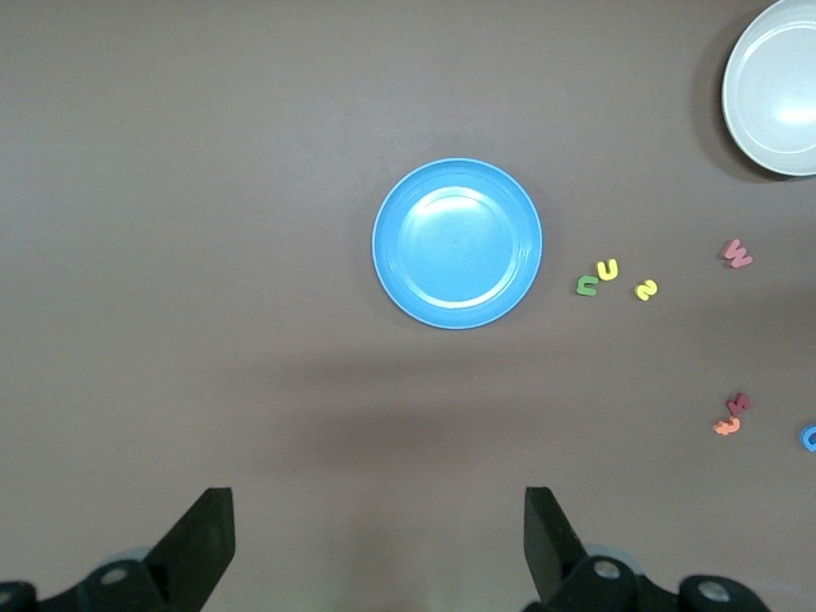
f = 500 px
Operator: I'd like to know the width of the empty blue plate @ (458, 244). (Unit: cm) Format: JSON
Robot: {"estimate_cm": 19.9}
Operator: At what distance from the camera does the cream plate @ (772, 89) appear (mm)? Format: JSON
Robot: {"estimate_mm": 567}
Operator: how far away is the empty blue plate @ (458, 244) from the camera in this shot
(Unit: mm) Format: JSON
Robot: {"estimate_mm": 591}
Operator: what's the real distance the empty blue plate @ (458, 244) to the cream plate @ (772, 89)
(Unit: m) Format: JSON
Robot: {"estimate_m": 0.402}
